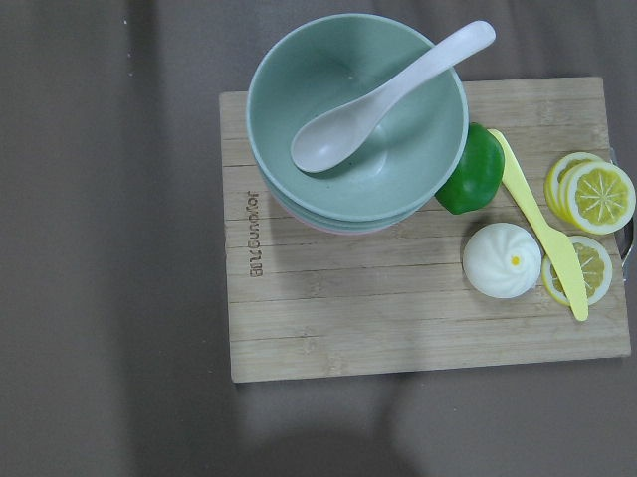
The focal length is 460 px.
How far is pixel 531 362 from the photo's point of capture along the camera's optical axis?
378 mm

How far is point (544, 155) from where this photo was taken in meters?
0.392

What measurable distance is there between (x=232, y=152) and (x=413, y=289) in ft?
0.613

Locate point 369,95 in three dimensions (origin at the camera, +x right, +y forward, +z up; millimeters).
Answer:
(33, 301, 93)

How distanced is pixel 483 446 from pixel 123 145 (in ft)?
1.300

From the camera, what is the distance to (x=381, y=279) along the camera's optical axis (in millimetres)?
376

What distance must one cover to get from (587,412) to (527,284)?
0.452 ft

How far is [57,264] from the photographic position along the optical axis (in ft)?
1.259

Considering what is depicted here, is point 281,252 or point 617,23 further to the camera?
point 617,23

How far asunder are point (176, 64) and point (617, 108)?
391 millimetres

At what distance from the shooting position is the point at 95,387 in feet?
1.239

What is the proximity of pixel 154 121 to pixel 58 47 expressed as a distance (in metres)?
0.107

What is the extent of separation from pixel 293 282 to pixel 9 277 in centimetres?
23.7

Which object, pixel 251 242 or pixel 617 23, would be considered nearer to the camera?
pixel 251 242

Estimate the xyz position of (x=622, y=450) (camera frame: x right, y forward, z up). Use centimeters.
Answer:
(25.7, 38.8, -18.2)

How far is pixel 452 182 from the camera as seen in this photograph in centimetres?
34.4

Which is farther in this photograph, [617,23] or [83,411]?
[617,23]

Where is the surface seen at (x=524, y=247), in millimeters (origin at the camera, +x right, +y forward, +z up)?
(155, 348, -8)

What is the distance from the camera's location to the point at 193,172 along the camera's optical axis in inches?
15.48

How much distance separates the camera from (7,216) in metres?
0.385

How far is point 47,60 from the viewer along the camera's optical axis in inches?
15.60
